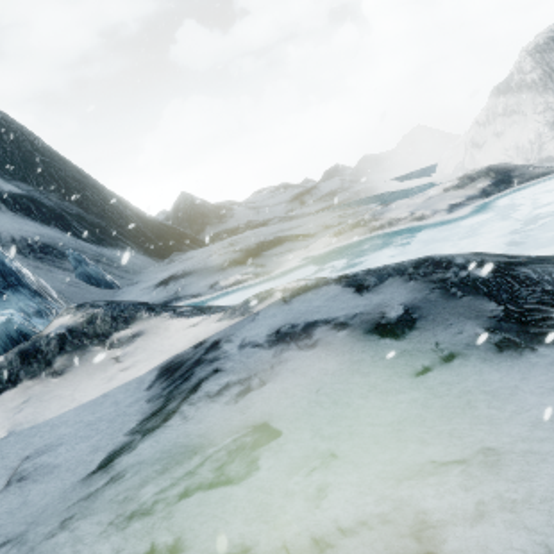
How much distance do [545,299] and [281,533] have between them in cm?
405

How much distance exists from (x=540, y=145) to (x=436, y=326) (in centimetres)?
1809

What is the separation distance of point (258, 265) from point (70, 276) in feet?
27.3

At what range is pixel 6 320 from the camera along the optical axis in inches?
512

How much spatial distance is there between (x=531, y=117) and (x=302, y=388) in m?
21.8

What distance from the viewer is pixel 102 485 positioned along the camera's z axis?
186 inches

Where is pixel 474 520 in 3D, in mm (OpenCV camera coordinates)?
(1037, 1285, 2881)

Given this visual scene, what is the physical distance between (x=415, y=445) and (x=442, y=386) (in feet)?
3.06

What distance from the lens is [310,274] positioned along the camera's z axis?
15586mm

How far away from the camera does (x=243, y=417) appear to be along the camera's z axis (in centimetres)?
502

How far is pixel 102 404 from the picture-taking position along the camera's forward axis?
7323 millimetres

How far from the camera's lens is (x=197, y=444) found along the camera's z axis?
4.73 m

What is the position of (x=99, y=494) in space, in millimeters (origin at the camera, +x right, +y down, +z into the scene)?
(-1424, 1759, 4541)

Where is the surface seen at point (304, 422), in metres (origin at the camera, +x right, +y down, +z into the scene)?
(0.23, 1.21, 4.64)

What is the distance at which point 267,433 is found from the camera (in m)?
4.57

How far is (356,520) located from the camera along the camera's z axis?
10.5ft

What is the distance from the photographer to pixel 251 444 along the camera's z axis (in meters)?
4.44

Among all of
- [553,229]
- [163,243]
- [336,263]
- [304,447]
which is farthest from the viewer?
[163,243]

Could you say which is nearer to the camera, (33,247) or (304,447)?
(304,447)

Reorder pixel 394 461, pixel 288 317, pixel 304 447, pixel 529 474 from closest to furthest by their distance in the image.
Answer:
1. pixel 529 474
2. pixel 394 461
3. pixel 304 447
4. pixel 288 317

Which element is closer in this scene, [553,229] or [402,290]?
[402,290]

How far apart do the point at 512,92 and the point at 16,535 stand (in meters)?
25.0

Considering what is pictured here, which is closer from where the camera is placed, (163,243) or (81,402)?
(81,402)
